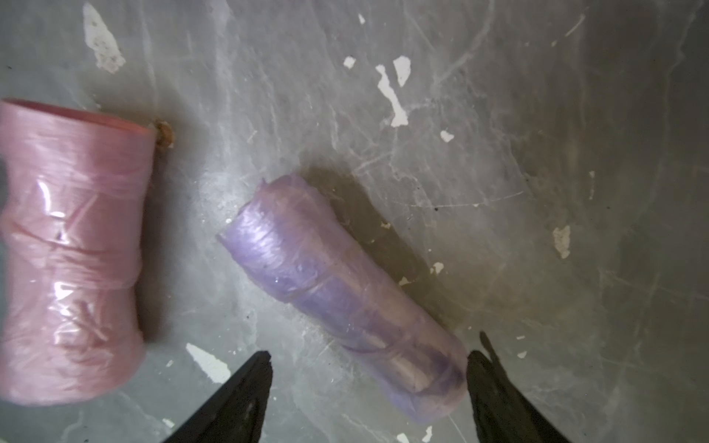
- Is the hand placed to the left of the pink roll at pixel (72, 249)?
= Nope
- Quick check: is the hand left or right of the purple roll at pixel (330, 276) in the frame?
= right
